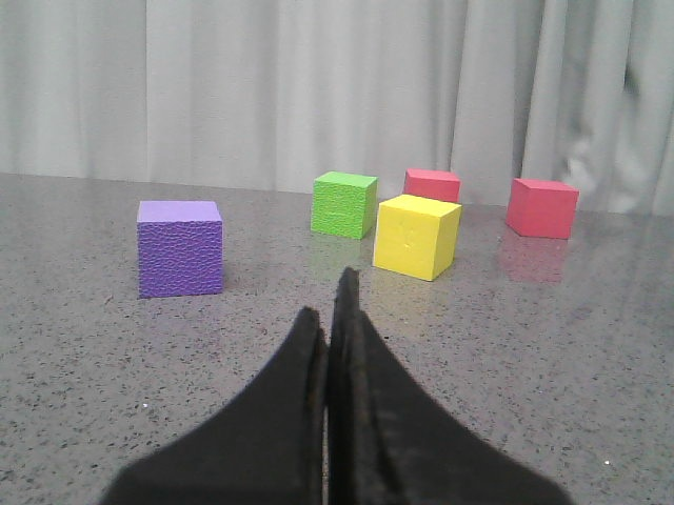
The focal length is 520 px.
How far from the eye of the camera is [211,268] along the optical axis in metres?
0.399

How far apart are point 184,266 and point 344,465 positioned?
332 mm

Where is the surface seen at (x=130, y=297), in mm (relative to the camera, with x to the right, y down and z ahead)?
(-156, 51, 389)

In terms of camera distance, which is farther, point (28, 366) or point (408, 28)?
point (408, 28)

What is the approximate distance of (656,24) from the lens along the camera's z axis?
734 mm

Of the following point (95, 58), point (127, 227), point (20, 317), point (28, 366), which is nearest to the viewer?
point (28, 366)

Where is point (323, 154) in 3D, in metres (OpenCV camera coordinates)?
(-0.020, -0.110, 0.753)

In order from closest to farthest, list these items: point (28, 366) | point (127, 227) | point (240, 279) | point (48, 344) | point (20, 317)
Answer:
point (28, 366) → point (48, 344) → point (20, 317) → point (240, 279) → point (127, 227)

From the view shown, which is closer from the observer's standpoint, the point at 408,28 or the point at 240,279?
the point at 240,279

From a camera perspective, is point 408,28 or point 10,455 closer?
point 10,455

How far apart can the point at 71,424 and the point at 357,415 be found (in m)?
0.228

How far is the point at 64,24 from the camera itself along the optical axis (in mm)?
693

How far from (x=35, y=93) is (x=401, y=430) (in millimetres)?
797

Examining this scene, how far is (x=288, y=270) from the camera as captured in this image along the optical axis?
0.465 meters

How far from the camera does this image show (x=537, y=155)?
2.503ft

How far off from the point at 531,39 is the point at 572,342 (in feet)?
1.667

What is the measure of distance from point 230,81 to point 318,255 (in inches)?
13.27

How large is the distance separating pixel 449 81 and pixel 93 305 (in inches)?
22.12

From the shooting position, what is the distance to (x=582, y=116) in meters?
0.765

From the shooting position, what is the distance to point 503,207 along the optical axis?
767 mm

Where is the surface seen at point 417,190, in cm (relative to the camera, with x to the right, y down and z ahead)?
(9.8, -4.7, 63.1)

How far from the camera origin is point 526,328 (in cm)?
39.1

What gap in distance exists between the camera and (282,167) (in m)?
0.755
